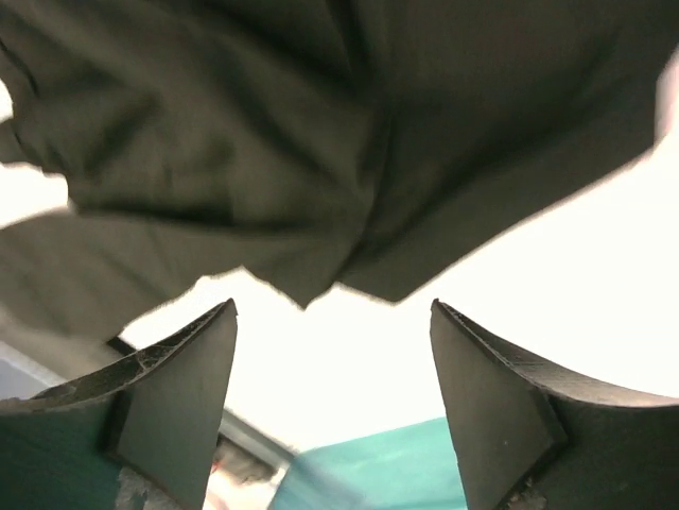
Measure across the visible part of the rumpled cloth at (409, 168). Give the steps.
Actual size: about 29.6 cm
Opposite edges: (41, 168), (619, 168)
Size in pixels = 619 - 41 = 578 px
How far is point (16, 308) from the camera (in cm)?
36.2
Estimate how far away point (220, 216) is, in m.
0.229
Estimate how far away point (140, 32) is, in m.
0.171
